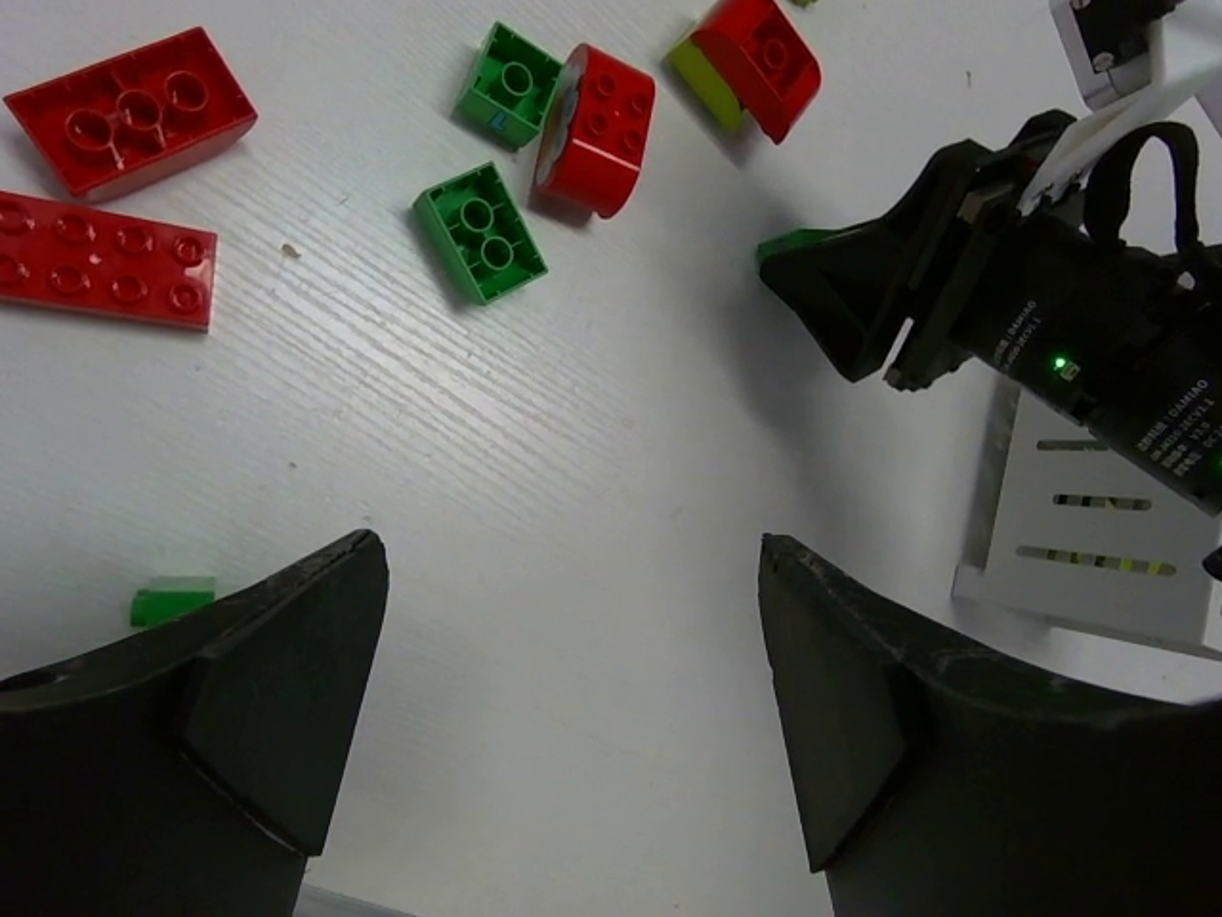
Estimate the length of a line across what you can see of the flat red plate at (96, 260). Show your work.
Real size ≈ 3.3 cm
Edges: (96, 314), (112, 212)
Apparent size = √((112 - 96)² + (314 - 212)²) = 103 px
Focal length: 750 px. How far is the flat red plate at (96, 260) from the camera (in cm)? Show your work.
Depth = focal length · real size / apparent size = 750 · 3.3 / 103 = 24.0 cm
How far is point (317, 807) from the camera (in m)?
0.115
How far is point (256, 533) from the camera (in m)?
0.275
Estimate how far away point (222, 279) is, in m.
0.268
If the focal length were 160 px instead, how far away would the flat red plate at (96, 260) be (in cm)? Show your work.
Depth = focal length · real size / apparent size = 160 · 3.3 / 103 = 5.1 cm
